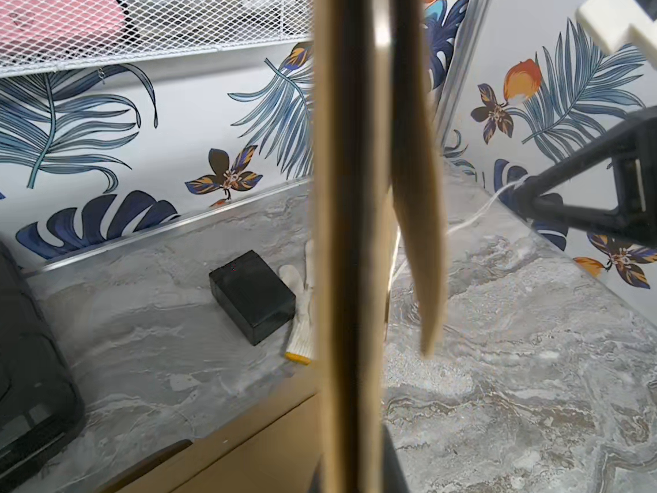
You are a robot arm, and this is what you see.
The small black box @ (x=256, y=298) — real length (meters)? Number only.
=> 0.109
